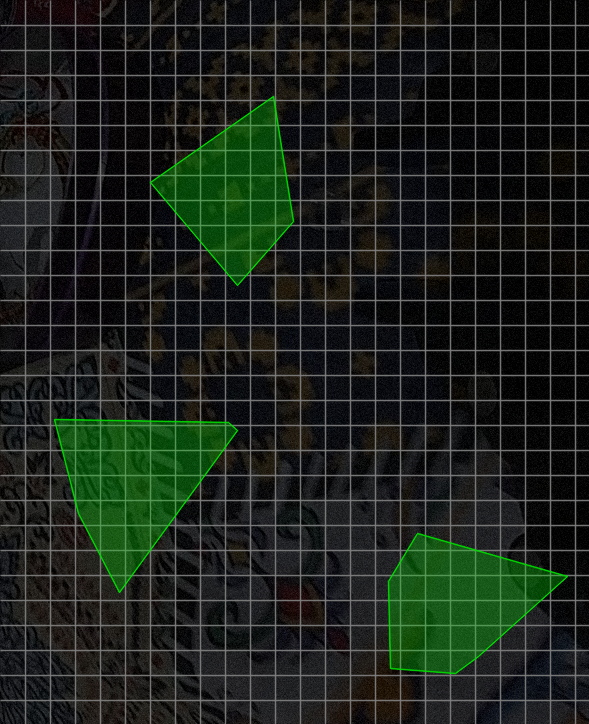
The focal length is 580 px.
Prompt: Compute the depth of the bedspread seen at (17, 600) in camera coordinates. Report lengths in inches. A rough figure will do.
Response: 7

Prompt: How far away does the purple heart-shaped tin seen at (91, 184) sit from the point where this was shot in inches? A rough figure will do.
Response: 5

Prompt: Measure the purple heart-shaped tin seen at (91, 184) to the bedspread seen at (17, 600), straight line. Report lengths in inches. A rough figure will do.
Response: 6

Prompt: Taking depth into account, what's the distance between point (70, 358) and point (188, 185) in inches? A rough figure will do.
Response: 3

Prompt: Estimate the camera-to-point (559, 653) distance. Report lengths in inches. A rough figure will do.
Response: 4

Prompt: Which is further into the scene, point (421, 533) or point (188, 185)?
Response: point (188, 185)

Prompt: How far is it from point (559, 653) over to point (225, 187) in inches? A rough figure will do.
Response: 5

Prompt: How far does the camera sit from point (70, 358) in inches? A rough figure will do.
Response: 7

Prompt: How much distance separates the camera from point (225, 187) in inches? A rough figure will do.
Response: 6

